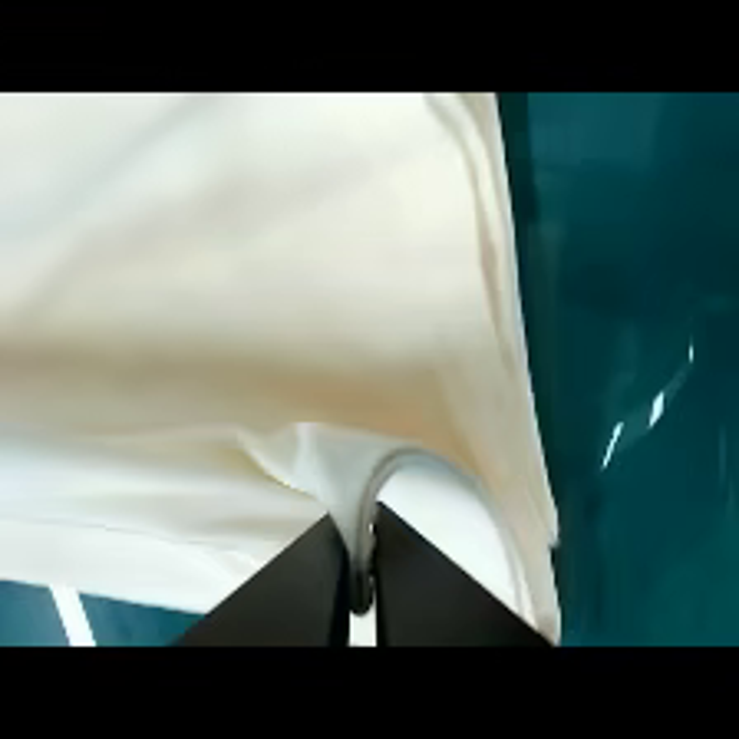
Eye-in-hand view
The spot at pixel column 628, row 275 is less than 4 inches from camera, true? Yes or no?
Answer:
no
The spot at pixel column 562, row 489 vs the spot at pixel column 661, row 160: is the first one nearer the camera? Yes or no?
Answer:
no
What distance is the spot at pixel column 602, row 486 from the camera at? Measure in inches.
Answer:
In camera coordinates, the spot at pixel column 602, row 486 has a depth of 8.6 inches.
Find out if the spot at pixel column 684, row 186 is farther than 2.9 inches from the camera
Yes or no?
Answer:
yes
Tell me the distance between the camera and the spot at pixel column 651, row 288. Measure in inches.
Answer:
From the look of it, the spot at pixel column 651, row 288 is 7.4 inches from the camera.
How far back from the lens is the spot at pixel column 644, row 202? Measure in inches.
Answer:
From the viewpoint of this photo, the spot at pixel column 644, row 202 is 7.1 inches away.
